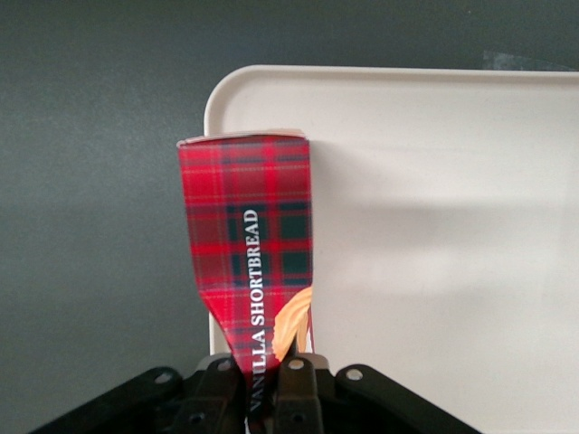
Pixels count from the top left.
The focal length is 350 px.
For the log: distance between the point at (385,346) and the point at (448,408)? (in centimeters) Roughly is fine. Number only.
7
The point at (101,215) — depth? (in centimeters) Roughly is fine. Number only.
24
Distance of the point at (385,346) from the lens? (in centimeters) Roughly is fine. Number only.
25
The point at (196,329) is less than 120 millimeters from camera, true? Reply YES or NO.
NO
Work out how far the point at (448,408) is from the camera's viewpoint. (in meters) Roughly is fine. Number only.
0.26
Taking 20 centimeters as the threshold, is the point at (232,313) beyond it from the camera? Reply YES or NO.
NO
